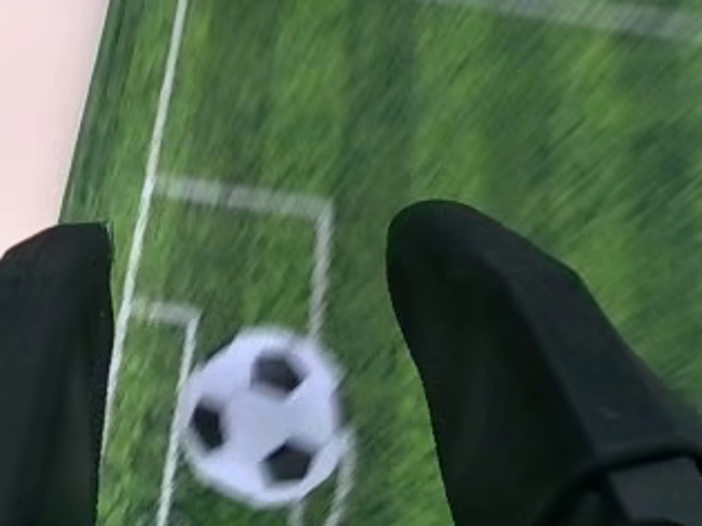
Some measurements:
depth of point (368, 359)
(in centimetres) 14.9 cm.
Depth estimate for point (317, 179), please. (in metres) 0.158 m.
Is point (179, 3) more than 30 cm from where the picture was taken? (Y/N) N.
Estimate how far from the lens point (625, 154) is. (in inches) 6.7 in.
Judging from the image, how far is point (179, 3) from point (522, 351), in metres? 0.117 m.
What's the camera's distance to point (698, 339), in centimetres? 16.0 cm.
